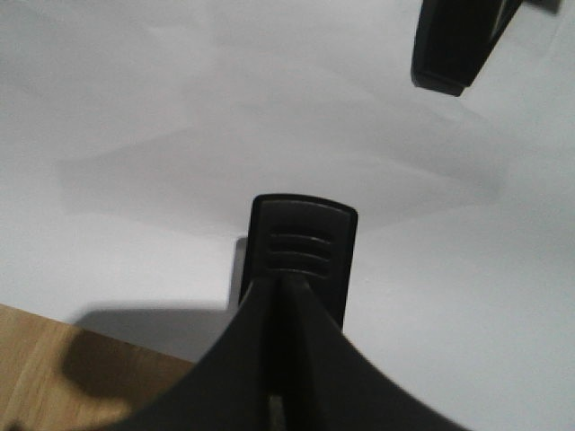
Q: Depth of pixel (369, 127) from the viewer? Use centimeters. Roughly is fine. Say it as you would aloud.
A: twenty-four centimetres
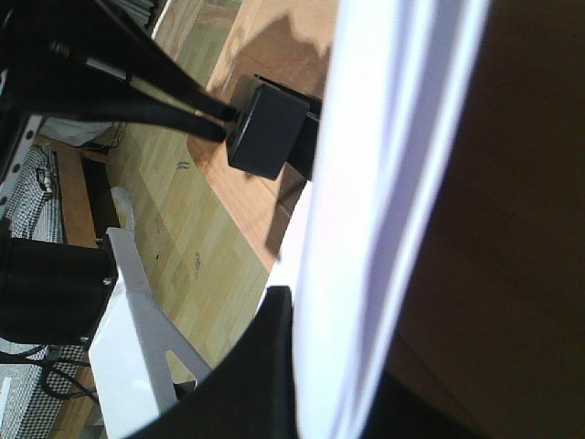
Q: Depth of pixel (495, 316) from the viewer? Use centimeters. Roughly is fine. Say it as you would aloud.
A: sixteen centimetres
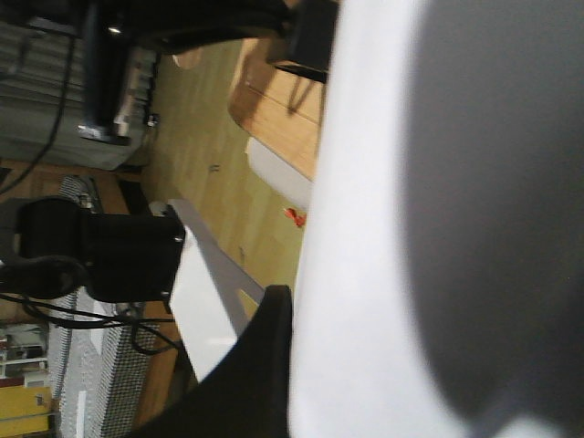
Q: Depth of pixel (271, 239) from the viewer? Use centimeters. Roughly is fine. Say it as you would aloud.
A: one hundred sixty-nine centimetres
